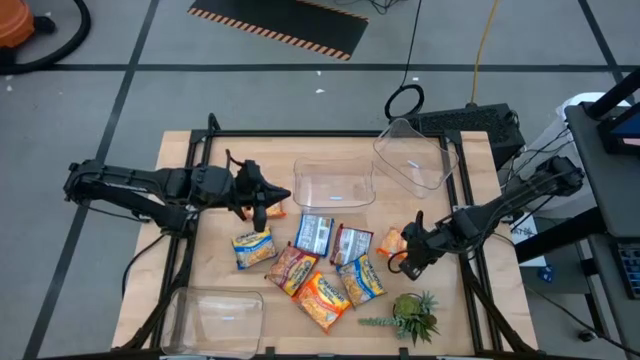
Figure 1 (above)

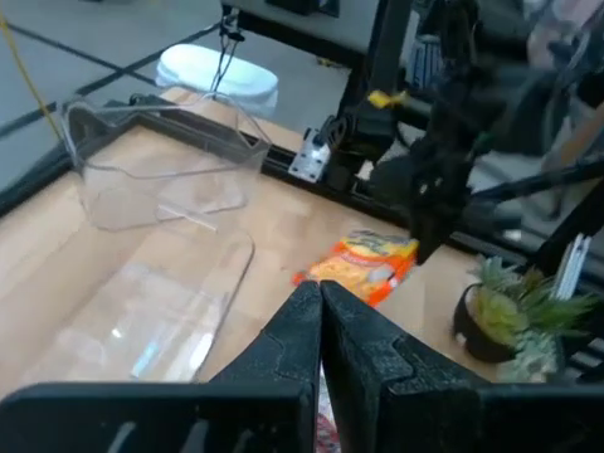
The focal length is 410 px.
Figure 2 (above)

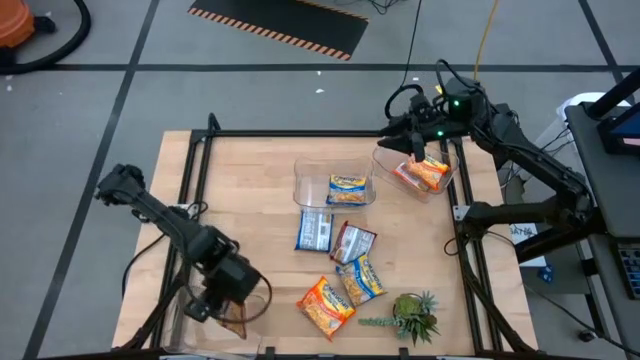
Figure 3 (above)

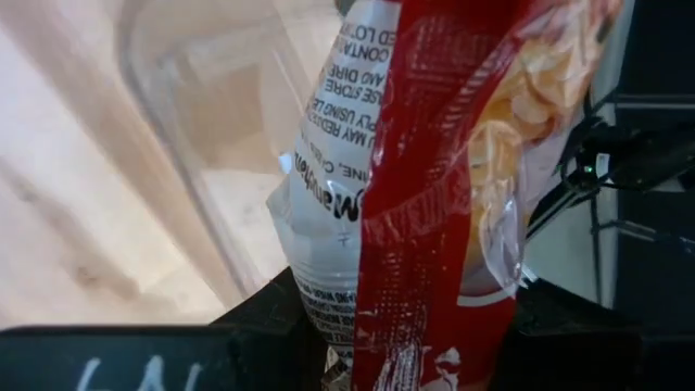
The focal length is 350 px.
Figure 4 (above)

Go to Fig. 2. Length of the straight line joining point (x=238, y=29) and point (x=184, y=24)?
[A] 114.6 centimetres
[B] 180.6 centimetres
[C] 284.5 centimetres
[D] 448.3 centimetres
C
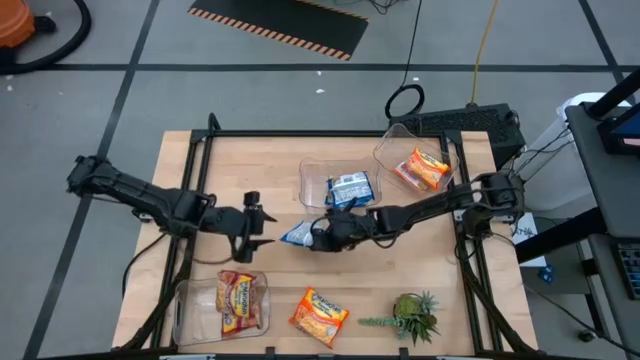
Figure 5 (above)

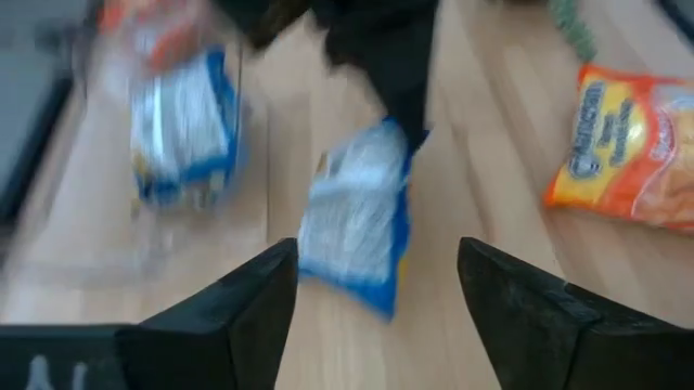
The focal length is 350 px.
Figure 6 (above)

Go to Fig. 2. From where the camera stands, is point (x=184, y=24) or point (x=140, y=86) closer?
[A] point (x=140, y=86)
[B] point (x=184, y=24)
A
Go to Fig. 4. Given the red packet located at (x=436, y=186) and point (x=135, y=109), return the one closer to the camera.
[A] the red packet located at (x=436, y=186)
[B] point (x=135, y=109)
A
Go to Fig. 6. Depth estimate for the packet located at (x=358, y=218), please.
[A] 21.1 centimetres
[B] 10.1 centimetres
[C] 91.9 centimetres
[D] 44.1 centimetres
A
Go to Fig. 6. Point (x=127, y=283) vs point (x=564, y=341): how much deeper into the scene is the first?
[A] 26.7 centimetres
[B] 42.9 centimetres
A
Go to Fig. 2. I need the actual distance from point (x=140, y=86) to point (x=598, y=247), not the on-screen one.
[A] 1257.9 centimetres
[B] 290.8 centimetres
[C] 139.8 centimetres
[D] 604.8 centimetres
B
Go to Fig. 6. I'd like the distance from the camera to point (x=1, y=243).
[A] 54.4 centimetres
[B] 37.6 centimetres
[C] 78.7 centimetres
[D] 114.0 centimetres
B
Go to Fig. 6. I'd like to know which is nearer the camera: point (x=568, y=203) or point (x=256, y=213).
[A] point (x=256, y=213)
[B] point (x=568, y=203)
B
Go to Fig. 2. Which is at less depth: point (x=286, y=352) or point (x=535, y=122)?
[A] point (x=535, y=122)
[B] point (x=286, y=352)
B
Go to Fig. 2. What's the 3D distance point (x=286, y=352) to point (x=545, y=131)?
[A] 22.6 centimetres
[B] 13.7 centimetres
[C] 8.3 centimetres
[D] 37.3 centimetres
D
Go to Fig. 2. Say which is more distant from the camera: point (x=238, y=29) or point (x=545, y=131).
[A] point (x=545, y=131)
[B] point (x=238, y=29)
B
